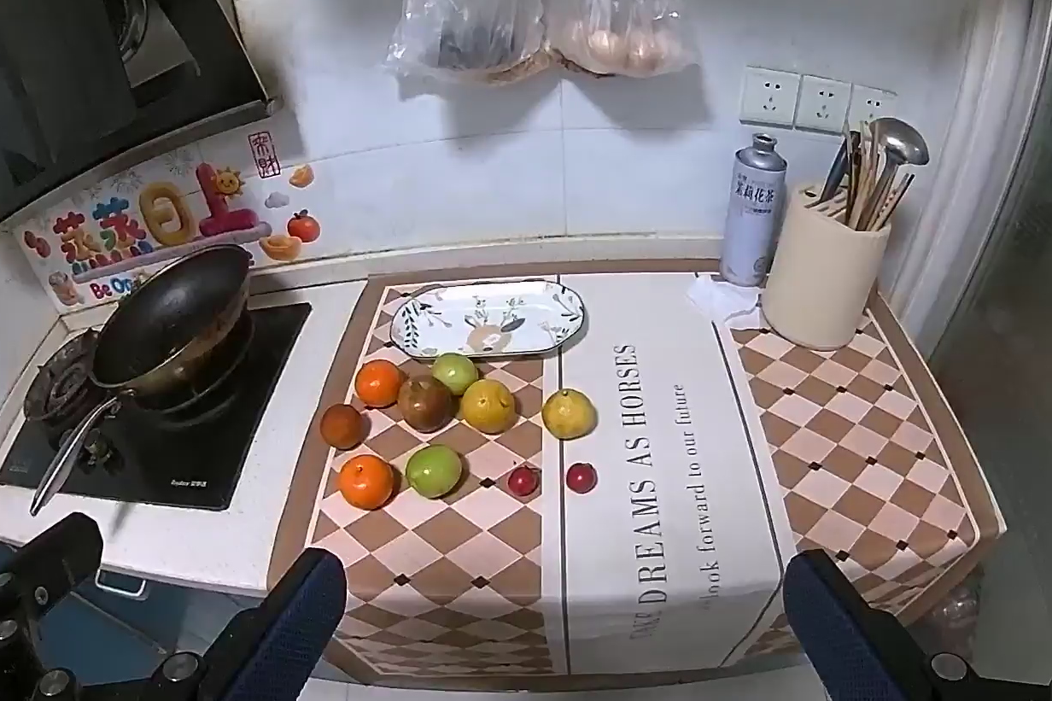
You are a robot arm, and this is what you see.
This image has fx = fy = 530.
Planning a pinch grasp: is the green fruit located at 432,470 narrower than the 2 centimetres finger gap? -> No.
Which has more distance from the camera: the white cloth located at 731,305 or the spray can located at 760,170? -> white cloth
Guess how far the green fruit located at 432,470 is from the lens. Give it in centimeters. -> 54.7
